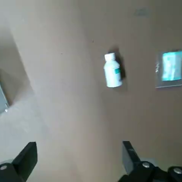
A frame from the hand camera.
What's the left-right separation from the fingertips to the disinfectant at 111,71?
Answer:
3.0 inches to the right to line up with the disinfectant at 111,71.
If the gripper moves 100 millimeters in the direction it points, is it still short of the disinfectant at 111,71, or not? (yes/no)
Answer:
yes
